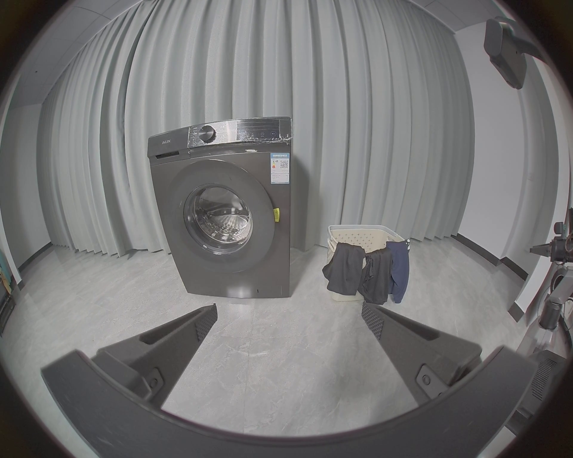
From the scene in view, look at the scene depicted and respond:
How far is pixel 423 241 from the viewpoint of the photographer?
4.425ft

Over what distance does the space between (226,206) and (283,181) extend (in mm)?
299

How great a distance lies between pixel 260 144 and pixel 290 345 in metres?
0.78

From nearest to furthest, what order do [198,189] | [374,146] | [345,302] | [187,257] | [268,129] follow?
[268,129] < [198,189] < [187,257] < [345,302] < [374,146]

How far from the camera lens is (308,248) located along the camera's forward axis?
1.24 metres

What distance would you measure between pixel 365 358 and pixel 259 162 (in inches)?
33.83

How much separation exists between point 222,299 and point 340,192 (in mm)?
1018

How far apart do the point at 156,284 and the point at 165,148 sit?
867 millimetres

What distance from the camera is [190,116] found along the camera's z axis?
2.551ft

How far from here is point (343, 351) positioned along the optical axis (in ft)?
1.67

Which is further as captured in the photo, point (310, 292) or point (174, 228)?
point (310, 292)

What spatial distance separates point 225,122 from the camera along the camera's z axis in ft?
1.48

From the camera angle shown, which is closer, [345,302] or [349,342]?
[349,342]

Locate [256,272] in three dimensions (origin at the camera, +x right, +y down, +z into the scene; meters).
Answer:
(-0.138, 0.200, 0.699)

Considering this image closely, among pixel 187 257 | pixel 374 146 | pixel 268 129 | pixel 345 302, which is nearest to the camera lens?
pixel 268 129

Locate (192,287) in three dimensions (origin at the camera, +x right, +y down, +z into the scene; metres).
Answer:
(-0.514, 0.319, 0.741)

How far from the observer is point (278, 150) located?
19.69 inches

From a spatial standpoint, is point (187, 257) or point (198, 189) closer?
point (198, 189)

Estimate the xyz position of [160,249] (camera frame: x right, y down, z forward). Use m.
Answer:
(-1.158, 0.186, 1.192)

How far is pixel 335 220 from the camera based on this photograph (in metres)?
1.14

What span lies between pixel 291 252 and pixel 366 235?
0.59m

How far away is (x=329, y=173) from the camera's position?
1.05m

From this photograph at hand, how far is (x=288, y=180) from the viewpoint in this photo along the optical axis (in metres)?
0.54
